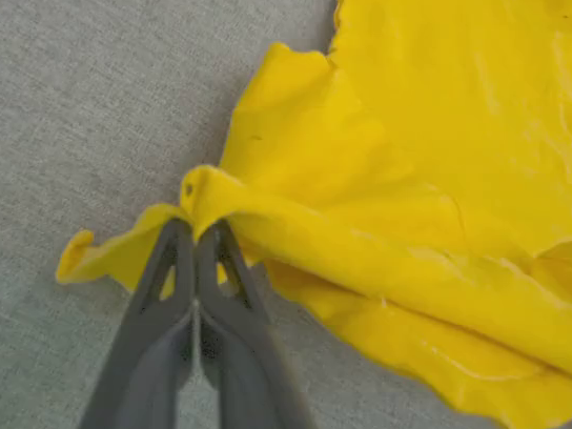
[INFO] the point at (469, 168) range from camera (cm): 26
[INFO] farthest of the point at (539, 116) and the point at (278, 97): point at (539, 116)
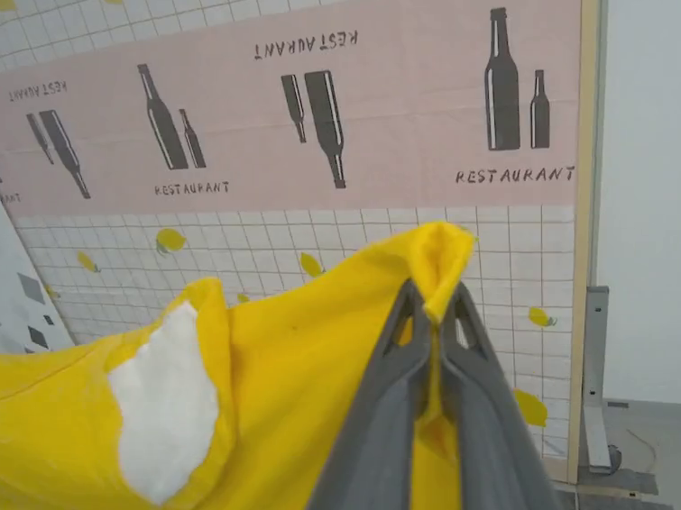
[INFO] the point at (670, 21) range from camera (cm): 60
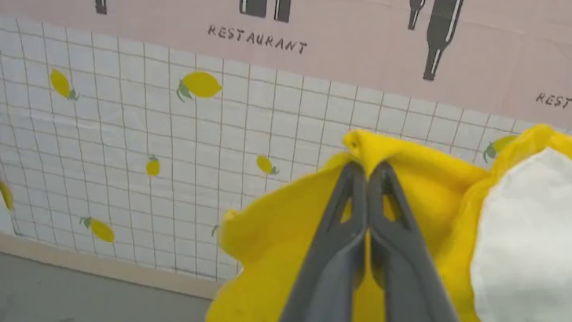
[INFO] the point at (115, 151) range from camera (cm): 85
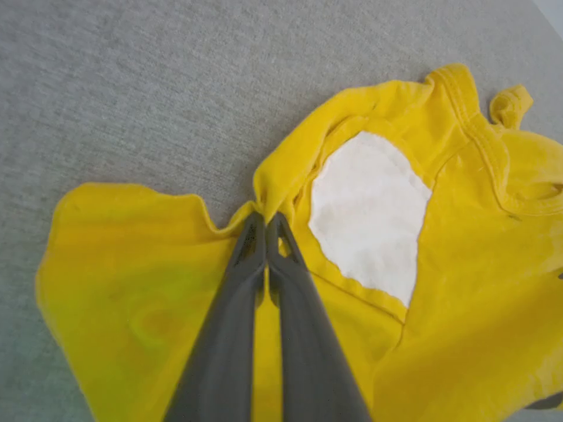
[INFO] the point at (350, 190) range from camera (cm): 13
